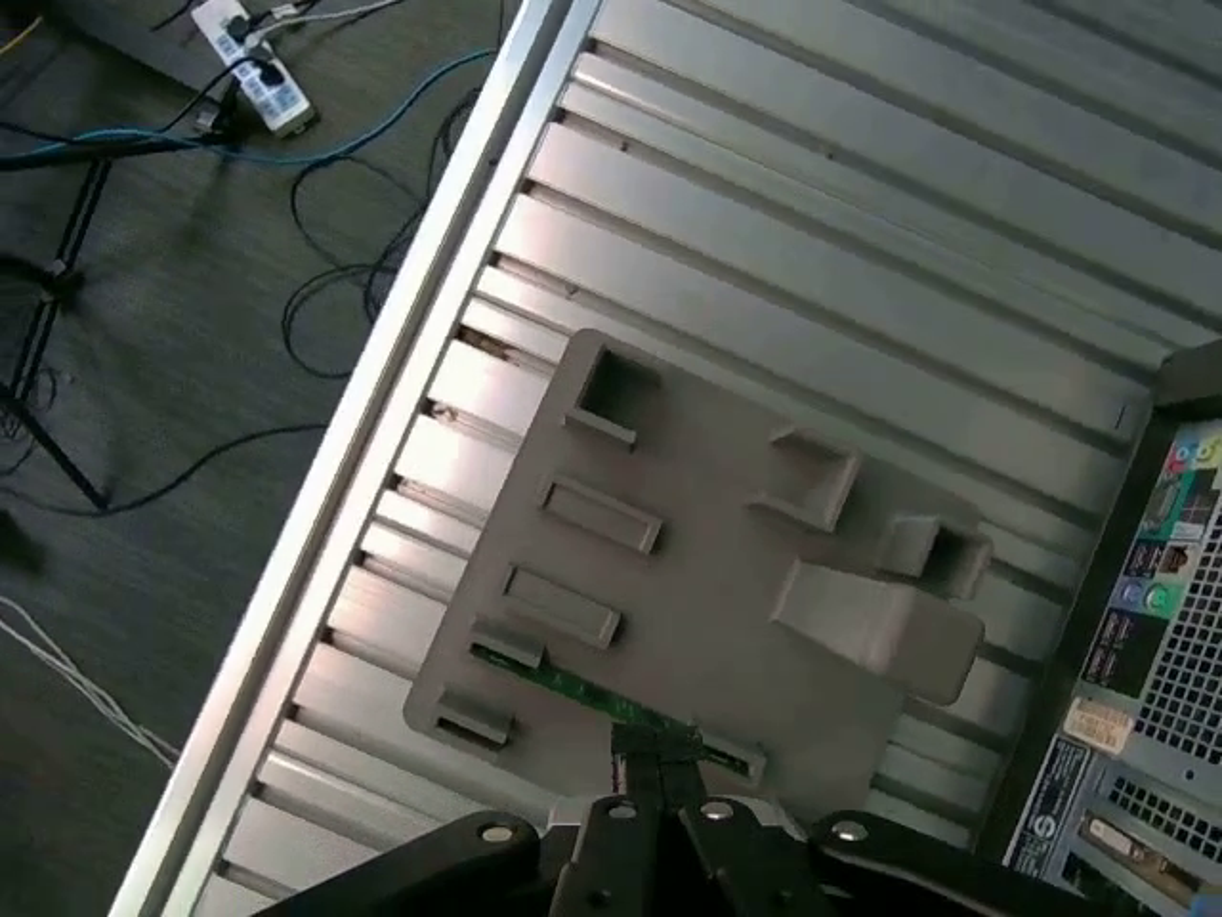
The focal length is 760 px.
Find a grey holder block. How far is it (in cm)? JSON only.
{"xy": [905, 635], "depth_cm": 22.3}
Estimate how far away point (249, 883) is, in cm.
35.8
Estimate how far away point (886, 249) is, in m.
0.38
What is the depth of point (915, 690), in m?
0.22
